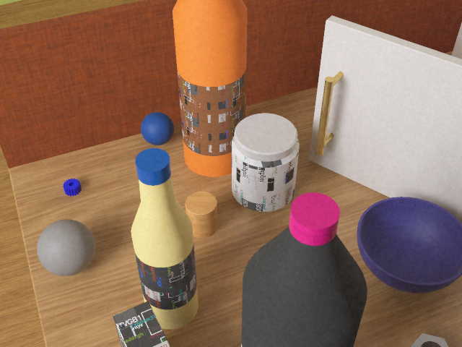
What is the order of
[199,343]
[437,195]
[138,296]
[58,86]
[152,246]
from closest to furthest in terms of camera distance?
[152,246], [199,343], [138,296], [437,195], [58,86]

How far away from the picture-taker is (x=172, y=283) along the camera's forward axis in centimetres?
58.7

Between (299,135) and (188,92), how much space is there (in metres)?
0.223

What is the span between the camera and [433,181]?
724 millimetres

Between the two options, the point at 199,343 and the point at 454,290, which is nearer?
the point at 199,343

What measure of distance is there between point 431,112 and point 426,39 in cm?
56.5

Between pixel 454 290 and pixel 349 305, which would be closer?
pixel 349 305

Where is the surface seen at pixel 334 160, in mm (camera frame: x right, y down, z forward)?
(144, -19, 806)

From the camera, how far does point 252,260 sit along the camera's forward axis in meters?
0.417

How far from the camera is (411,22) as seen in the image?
1.120 meters

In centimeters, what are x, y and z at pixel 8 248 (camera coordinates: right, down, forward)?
(-64.6, 21.7, 168.9)

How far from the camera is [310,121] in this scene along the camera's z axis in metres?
0.903

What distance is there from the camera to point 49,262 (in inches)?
25.94

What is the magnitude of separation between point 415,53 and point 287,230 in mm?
351

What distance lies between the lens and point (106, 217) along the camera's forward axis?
30.13 inches

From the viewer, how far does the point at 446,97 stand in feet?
2.115

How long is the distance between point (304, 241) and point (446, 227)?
410 millimetres
